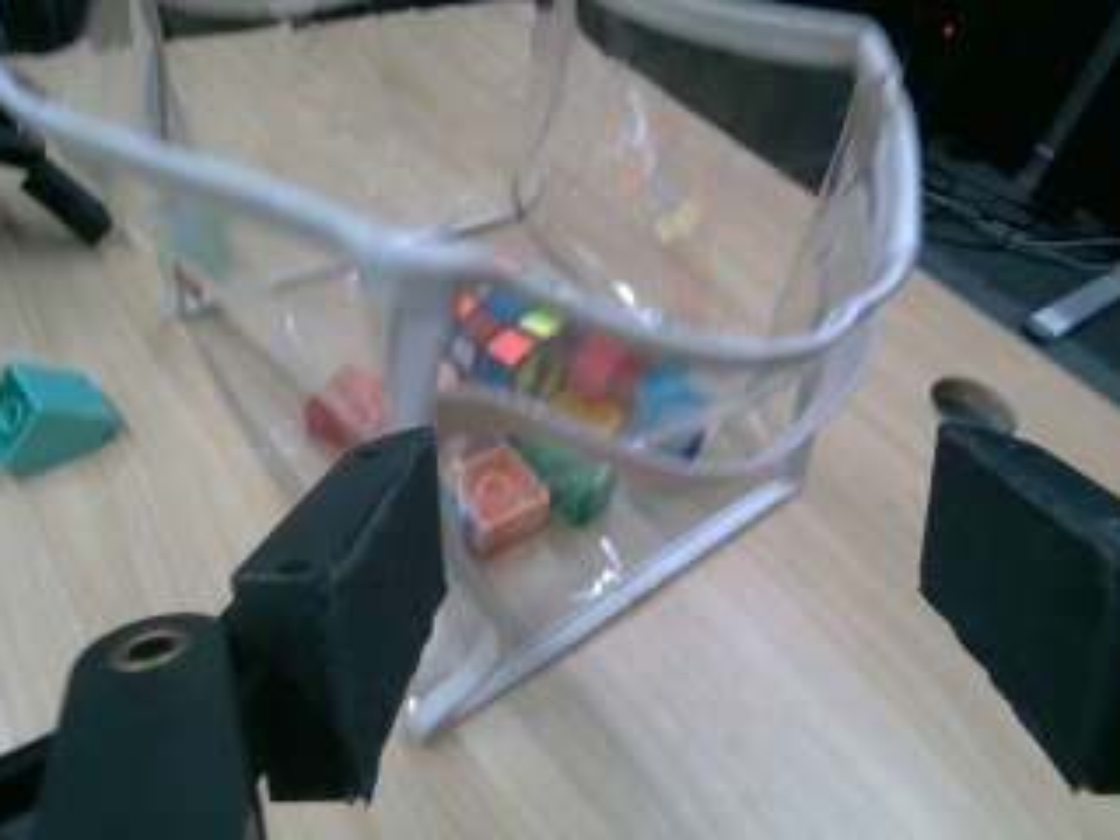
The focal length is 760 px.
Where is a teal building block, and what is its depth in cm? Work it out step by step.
Pixel: (43, 418)
Edges: (18, 363), (64, 457)
Size in pixels = √((64 - 18)² + (457 - 363)²) = 105 px
Physical size ≈ 4.0 cm
Depth = focal length · physical size / size in pixels = 760 · 4.0 / 105 = 29.0 cm
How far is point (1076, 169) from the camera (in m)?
1.895
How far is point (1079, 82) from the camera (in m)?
1.930
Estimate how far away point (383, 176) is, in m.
0.468
